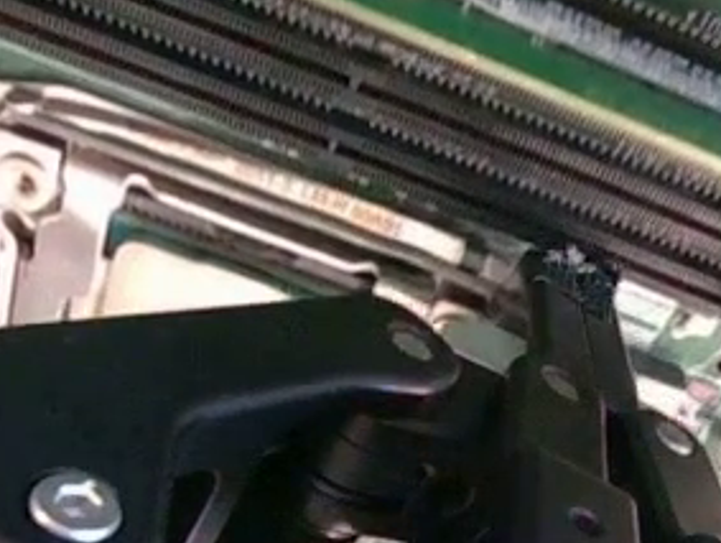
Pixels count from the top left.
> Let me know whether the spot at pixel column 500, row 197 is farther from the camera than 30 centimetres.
no
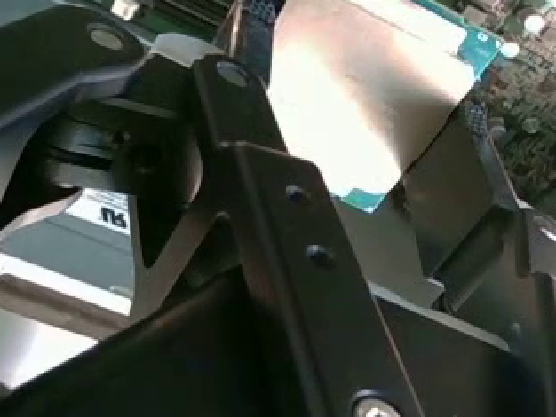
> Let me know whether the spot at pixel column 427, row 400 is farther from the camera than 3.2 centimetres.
yes
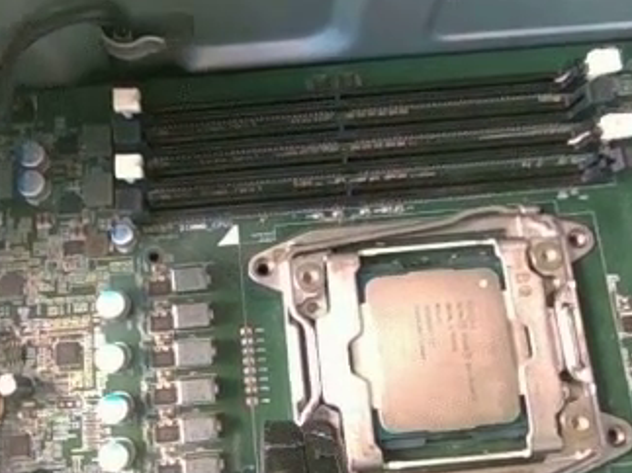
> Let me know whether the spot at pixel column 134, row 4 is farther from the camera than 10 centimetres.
yes
